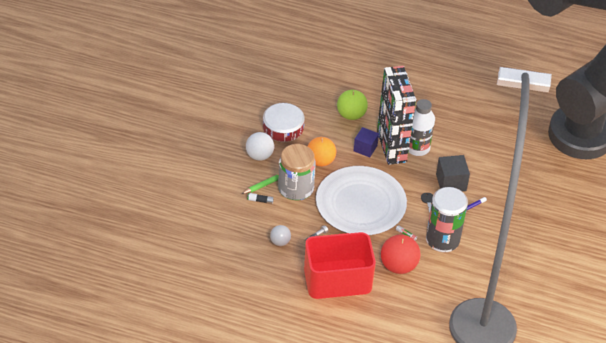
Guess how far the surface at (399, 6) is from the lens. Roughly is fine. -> 10 ft.
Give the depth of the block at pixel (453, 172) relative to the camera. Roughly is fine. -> 9 ft.
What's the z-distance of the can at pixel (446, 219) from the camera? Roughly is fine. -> 8 ft.
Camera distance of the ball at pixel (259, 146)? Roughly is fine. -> 9 ft.
